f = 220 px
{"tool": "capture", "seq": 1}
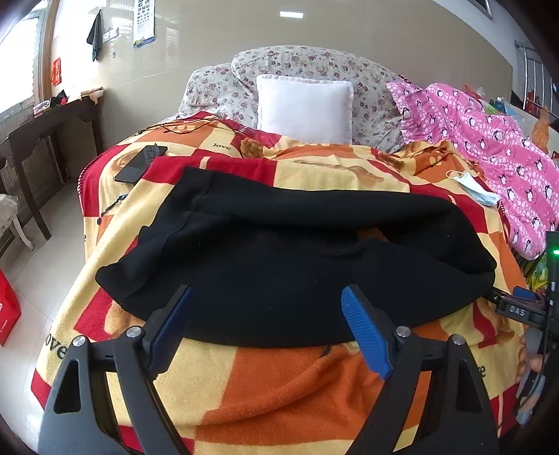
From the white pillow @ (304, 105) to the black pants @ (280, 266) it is 71.5 cm.
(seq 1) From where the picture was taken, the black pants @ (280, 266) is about 22.5 cm away.
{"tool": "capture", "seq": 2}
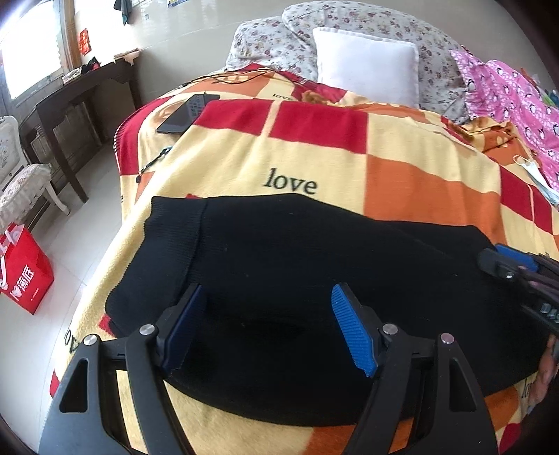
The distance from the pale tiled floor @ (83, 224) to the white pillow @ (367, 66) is 162.0 cm.
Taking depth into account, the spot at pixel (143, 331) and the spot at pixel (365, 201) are 20.2 cm apart.
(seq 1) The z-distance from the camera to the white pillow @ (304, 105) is 71.4 cm.
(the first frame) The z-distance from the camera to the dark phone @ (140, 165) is 44.0 cm.
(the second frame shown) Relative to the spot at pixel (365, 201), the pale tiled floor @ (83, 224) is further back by 77.3 cm.
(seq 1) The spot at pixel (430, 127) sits 75.4 cm from the camera.
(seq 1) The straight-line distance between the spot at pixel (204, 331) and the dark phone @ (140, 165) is 44.9 cm.
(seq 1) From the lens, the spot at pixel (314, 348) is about 16.8 cm away.
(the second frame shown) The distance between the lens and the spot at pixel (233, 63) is 75.2 cm.
